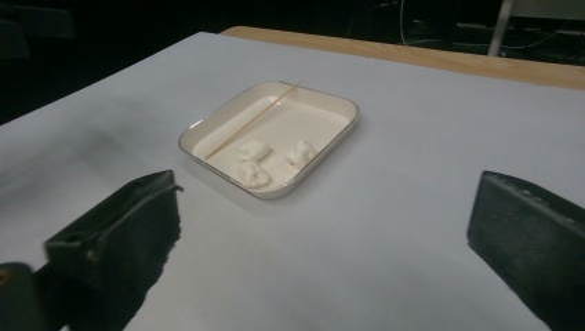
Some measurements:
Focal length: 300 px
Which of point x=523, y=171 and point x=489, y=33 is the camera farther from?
point x=489, y=33

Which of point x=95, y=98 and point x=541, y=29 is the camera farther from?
point x=541, y=29

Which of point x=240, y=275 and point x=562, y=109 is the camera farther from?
point x=562, y=109

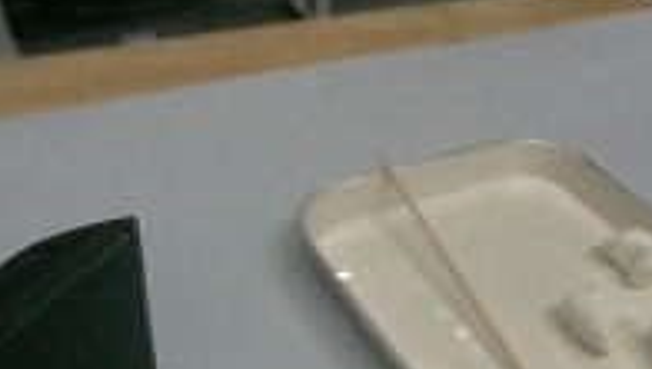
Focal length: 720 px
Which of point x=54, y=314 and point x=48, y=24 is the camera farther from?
point x=48, y=24

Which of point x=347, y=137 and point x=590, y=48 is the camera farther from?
point x=590, y=48

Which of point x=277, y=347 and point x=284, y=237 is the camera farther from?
point x=284, y=237

